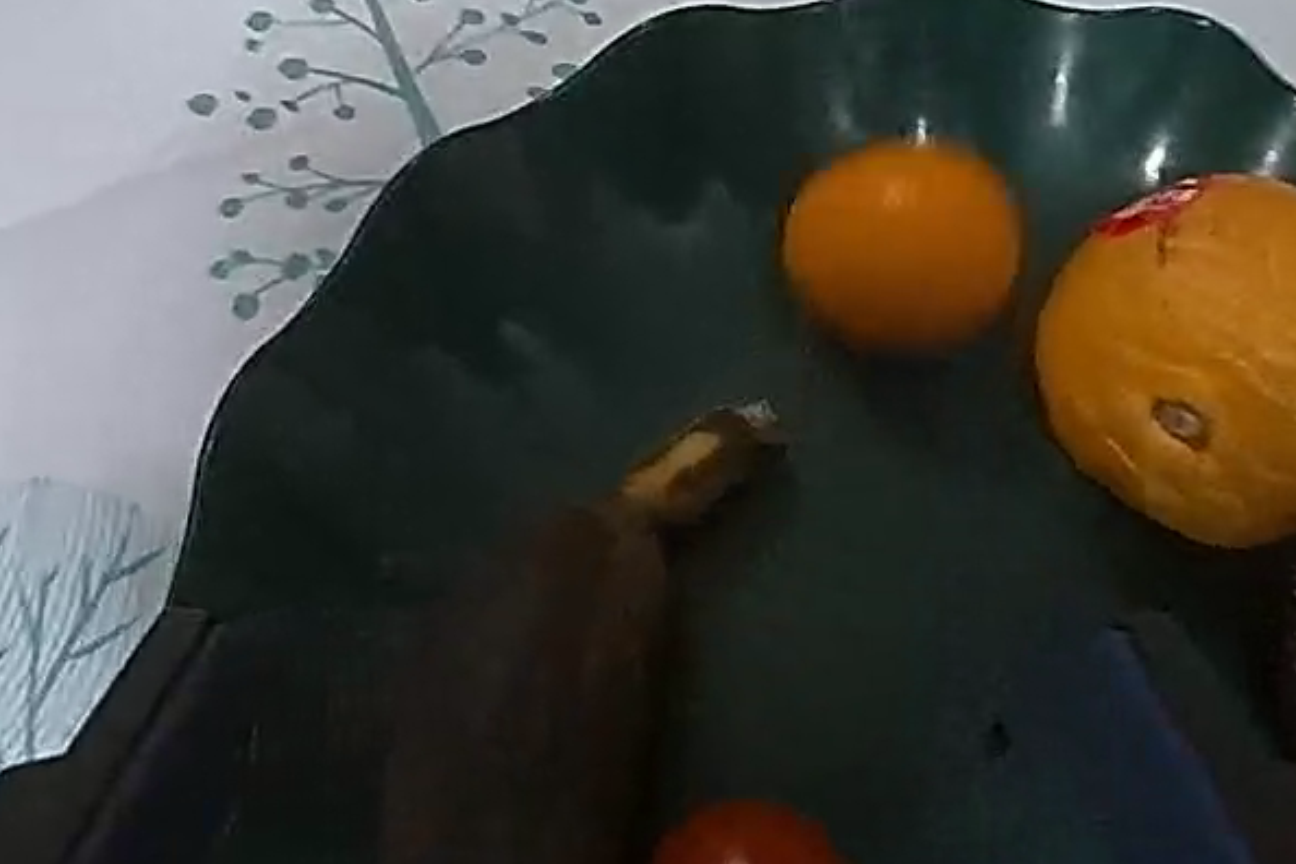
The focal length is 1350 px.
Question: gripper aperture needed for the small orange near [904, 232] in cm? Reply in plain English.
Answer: The true width of the small orange near [904, 232] is 4 cm.

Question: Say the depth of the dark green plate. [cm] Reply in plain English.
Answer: Seen from the camera, the dark green plate lies at a depth of 21 cm.

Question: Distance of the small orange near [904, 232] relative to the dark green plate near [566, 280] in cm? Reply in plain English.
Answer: The direct distance between the dark green plate near [566, 280] and the small orange near [904, 232] works out to 5 cm.

